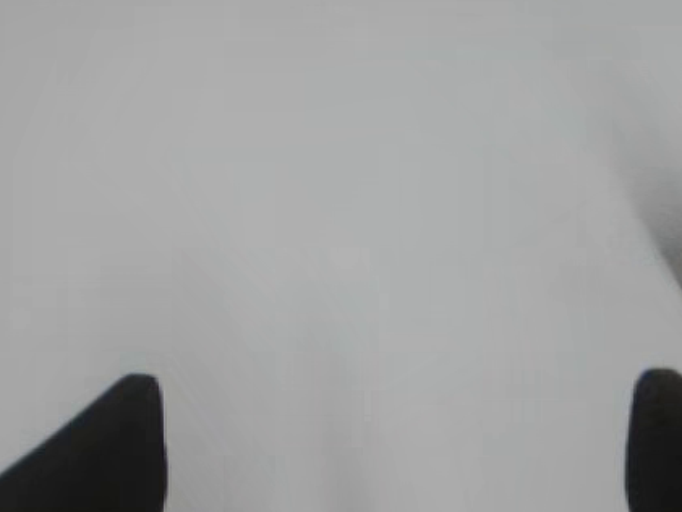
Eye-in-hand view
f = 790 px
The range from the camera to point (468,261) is 0.497 m.
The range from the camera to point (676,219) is 0.517 m.
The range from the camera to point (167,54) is 0.651 m.
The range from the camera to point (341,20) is 0.681 m.
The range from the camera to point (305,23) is 0.677 m.
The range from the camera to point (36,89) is 0.621 m.
